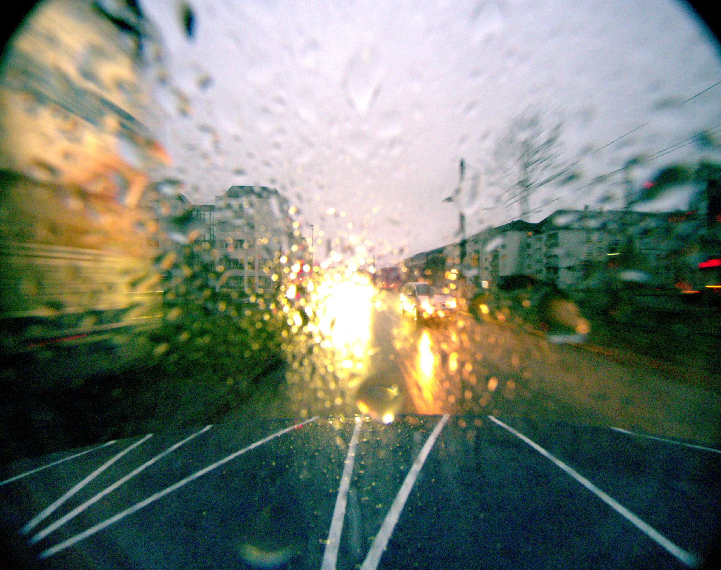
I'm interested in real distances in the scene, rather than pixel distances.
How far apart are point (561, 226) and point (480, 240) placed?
846 inches

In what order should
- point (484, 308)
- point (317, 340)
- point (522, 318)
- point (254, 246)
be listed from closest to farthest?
point (317, 340) < point (522, 318) < point (484, 308) < point (254, 246)

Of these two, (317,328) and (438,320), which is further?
(438,320)

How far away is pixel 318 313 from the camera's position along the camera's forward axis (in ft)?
46.5

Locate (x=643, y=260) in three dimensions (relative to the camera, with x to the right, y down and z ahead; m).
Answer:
(67.37, -6.49, 60.59)

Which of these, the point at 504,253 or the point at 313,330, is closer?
the point at 313,330

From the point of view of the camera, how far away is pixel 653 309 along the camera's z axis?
45.0 ft

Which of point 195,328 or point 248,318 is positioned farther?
point 248,318

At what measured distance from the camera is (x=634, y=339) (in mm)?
6445

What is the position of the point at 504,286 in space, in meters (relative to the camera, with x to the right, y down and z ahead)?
(34.70, -0.25, 61.51)

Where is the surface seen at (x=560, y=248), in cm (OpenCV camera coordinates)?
(4493, -898, 5715)

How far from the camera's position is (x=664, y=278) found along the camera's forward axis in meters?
61.9

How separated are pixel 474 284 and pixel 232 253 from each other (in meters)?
66.8

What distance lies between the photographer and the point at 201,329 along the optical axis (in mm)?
8494

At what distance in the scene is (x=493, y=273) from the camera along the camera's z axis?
6859cm

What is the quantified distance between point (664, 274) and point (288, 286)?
8947 centimetres

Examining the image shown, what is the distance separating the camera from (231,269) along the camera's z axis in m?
49.3

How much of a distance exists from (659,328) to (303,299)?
4387cm

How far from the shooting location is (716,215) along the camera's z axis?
28.7 meters

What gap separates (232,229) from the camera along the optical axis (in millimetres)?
49190

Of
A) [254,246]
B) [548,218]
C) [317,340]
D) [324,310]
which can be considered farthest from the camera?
[548,218]

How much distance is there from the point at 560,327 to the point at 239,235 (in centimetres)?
5224

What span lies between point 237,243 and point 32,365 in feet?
183
